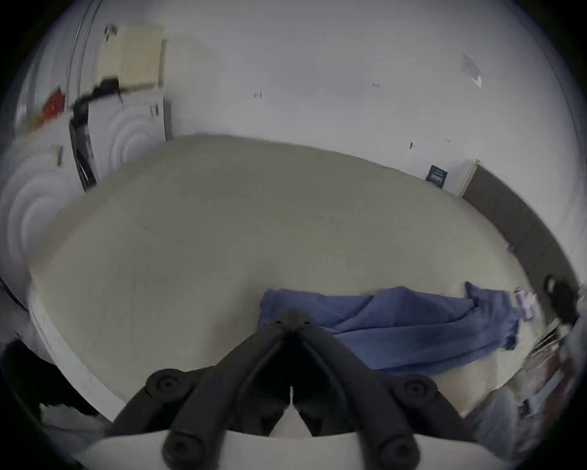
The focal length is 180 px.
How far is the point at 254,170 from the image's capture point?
0.49 metres

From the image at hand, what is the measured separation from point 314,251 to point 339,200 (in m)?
0.20

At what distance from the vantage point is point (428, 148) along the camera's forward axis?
87.5cm

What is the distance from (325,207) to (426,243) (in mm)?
288

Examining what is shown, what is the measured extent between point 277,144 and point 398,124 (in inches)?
29.03

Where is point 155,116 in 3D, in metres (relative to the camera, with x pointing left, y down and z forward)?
(0.802, -0.690, 0.695)

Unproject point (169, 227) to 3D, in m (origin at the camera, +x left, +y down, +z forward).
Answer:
(0.224, -0.014, 0.278)

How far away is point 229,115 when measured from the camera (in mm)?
891

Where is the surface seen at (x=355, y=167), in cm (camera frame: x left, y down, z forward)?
(-27.1, -29.6, 72.4)

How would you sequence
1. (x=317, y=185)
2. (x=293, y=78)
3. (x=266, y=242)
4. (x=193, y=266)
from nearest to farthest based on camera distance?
1. (x=193, y=266)
2. (x=266, y=242)
3. (x=317, y=185)
4. (x=293, y=78)

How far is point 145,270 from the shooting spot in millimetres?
209

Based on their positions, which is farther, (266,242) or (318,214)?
(318,214)

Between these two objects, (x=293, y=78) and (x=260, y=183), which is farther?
(x=293, y=78)

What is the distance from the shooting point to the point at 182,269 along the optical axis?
0.23m

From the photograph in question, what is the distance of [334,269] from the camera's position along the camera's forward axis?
275mm

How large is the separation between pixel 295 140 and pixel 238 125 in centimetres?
36.5

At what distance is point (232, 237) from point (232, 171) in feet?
0.87

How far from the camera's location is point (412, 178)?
0.88 metres

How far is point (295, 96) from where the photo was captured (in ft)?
2.65

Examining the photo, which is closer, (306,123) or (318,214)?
(318,214)

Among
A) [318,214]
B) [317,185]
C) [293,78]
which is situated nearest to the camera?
[318,214]

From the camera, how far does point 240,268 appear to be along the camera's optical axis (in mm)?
248

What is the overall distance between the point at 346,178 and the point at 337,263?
391 mm
